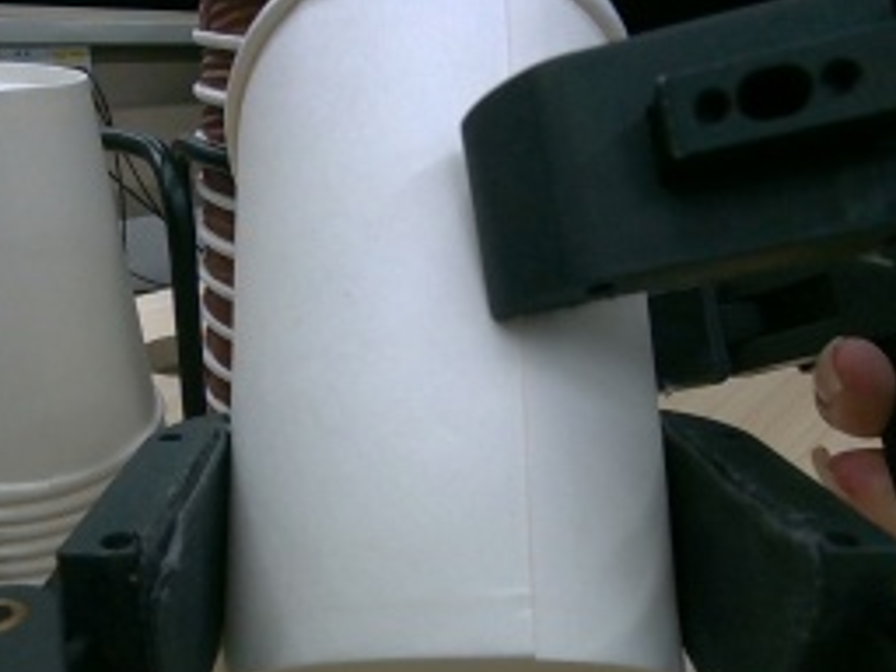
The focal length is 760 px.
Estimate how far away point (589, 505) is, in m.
0.077
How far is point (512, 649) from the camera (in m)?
0.071
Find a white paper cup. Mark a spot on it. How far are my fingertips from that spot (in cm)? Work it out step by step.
Where the fingertips would meet: pixel (445, 464), depth: about 11.4 cm
White paper cup: pixel (449, 593), depth: about 7.3 cm
Forward = object depth - fingertip depth = 7.3 - 11.4 = -4.1 cm
Right of the fingertips: about -0.3 cm
Down from the fingertips: about 1.0 cm
Distance = sqrt(forward^2 + right^2 + down^2) = sqrt((-4.1)^2 + (-0.3)^2 + 1.0^2) = 4.2 cm
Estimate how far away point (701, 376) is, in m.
0.146
